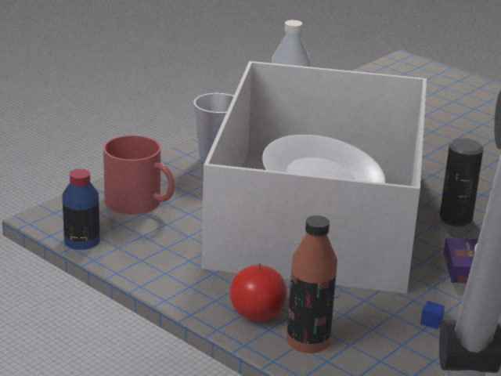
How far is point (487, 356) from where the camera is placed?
1.24m

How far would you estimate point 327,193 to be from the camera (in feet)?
5.14

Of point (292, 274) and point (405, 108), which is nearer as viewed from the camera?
point (292, 274)

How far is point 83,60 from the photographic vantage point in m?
4.09

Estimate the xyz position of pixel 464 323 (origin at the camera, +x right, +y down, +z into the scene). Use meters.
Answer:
(0.230, 0.145, 1.213)

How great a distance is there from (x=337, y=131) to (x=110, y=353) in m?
0.90

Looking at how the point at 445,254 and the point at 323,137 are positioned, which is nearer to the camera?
the point at 445,254

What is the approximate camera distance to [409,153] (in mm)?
1952

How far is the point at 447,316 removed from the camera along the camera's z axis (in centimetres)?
157.4

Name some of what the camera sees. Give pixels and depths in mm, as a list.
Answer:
- bottle (81, 211): 1658 mm
- mug (134, 177): 1758 mm

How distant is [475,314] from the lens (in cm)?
119.2

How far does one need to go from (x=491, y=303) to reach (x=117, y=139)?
2.669 feet

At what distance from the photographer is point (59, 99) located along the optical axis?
378.0 centimetres

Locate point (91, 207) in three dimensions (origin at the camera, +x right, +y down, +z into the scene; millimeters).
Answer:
(-233, 29, 1663)

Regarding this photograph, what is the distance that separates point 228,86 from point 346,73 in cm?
205.6

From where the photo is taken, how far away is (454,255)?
166.2 cm

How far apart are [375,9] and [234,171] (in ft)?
10.76
